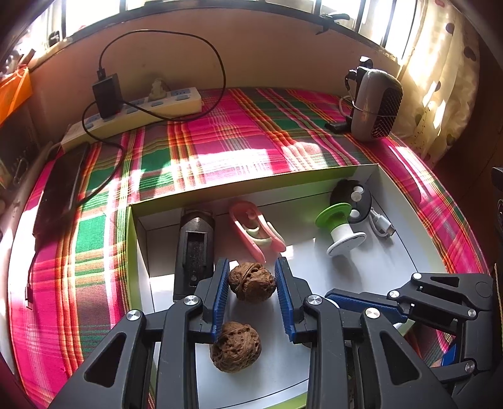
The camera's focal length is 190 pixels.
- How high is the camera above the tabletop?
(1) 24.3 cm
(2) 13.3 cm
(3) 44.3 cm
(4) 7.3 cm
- (2)
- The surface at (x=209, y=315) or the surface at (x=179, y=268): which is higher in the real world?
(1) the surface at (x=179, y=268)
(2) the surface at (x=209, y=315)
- (2)
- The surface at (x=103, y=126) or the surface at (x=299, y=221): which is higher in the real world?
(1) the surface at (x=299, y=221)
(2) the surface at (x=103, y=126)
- (2)
